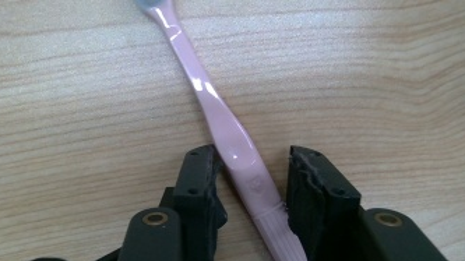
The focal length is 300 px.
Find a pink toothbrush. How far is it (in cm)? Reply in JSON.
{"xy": [233, 140], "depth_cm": 9.7}
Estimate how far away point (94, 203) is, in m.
0.110
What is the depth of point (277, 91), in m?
0.104
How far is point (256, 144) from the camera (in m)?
0.106
